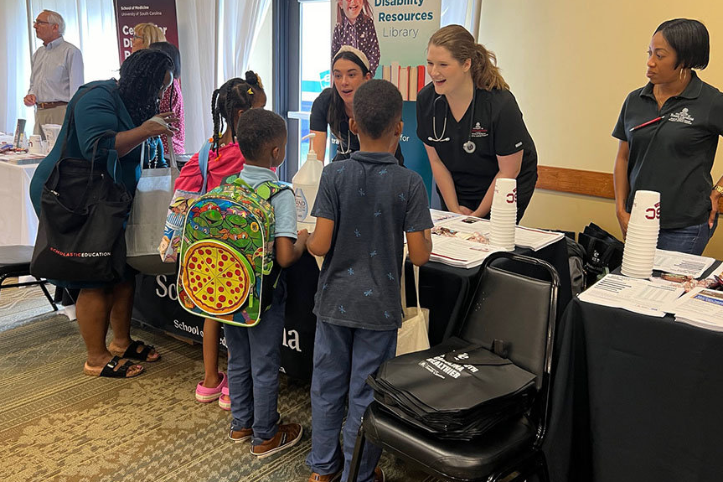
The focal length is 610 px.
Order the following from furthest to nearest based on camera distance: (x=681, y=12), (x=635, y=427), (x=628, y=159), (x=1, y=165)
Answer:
(x=1, y=165) > (x=681, y=12) > (x=628, y=159) > (x=635, y=427)

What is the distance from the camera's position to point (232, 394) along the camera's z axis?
6.86 ft

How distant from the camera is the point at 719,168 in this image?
2.98m

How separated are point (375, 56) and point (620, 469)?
287 cm

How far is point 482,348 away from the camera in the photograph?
1613 millimetres

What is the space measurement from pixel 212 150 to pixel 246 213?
60 cm

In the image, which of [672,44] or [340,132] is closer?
[672,44]

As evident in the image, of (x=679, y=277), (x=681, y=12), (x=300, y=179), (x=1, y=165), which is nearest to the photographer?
(x=679, y=277)

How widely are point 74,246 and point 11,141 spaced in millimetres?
2859

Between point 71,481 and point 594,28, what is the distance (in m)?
3.14

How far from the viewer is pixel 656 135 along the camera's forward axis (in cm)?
224

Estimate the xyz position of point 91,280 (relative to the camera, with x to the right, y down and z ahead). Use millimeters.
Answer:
(-1072, 156, 2413)

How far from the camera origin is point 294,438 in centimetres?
213

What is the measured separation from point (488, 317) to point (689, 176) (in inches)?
43.5

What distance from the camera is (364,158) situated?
5.23ft

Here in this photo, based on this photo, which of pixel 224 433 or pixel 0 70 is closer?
pixel 224 433

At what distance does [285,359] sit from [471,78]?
1310mm

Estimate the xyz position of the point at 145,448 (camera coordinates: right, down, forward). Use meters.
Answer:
(-0.74, 0.71, 2.08)

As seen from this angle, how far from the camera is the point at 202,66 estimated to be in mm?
5028

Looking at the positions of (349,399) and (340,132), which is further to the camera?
(340,132)

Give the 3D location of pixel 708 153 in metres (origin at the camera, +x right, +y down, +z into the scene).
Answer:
(1.27, -0.32, 2.21)

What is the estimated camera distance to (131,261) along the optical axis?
2.48 meters

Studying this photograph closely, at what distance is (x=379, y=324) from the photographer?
163cm
